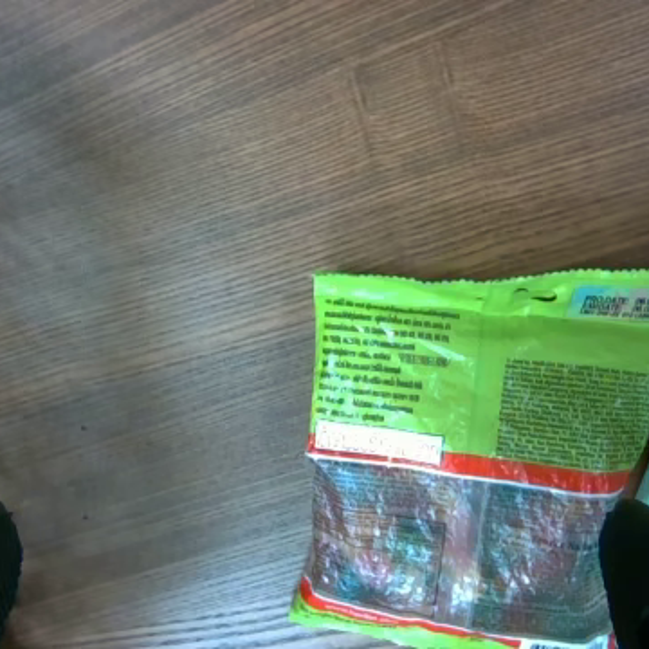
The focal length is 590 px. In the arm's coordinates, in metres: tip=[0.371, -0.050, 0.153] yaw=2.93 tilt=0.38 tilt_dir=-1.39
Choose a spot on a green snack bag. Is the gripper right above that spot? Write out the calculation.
Green snack bag: at (489, 379)
Going straight down, the gripper lands at: (365, 378)
Gap right in the image ≈ 0.047 m
Gap up in the image ≈ 0.002 m
Image right, in the arm's axes = (cos(yaw), sin(yaw)) = (cos(2.93), sin(2.93)) = (-0.978, 0.210)
Image up, in the arm's axes = (-sin(yaw), cos(yaw)) = (-0.210, -0.978)
Move = gap right * image right + gap up * image up = 0.047 * (-0.978, 0.210) + 0.002 * (-0.210, -0.978) = (-0.046, 0.008) m
New position = tip + move = (0.371, -0.050) + (-0.046, 0.008) = (0.325, -0.042) m
Distance to move = sqrt((-0.046)^2 + 0.008^2) = 0.047 m
Lined up (within 0.02 m)? 0.047 >= 0.02, so no
